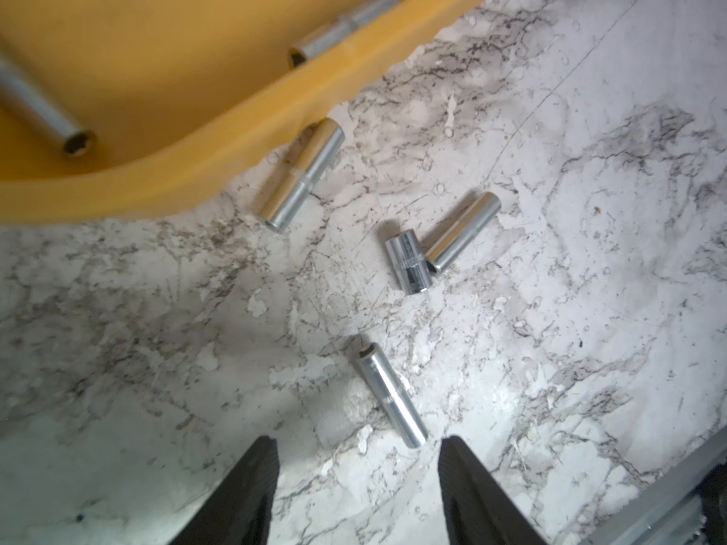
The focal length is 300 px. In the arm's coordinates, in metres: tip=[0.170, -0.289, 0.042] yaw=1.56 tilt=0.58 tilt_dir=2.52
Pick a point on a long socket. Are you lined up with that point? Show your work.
Long socket: at (390, 399)
Going straight down, the gripper lands at: (324, 408)
Gap right in the image: about 0.026 m
Gap up in the image: about 0.002 m
Image right, in the arm's axes = (cos(yaw), sin(yaw)) = (cos(1.56), sin(1.56)) = (0.011, 1.000)
Image up, in the arm's axes = (-sin(yaw), cos(yaw)) = (-1.000, 0.011)
Move = gap right * image right + gap up * image up = 0.026 * (0.011, 1.000) + 0.002 * (-1.000, 0.011) = (-0.002, 0.026) m
Target = tip + move = (0.170, -0.289) + (-0.002, 0.026) = (0.168, -0.263) m
Length of the move = sqrt((-0.002)^2 + 0.026^2) = 0.026 m
Lined up (within 0.02 m)? 0.026 >= 0.02, so no
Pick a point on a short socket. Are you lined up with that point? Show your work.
Short socket: at (408, 265)
Going straight down, the gripper lands at: (324, 408)
Gap right in the image: about 0.034 m
Gap up in the image: about 0.055 m
Image right, in the arm's axes = (cos(yaw), sin(yaw)) = (cos(1.56), sin(1.56)) = (0.011, 1.000)
Image up, in the arm's axes = (-sin(yaw), cos(yaw)) = (-1.000, 0.011)
Move = gap right * image right + gap up * image up = 0.034 * (0.011, 1.000) + 0.055 * (-1.000, 0.011) = (-0.055, 0.035) m
Target = tip + move = (0.170, -0.289) + (-0.055, 0.035) = (0.115, -0.254) m
Length of the move = sqrt((-0.055)^2 + 0.035^2) = 0.065 m
Lined up (within 0.02 m)? 0.065 >= 0.02, so no
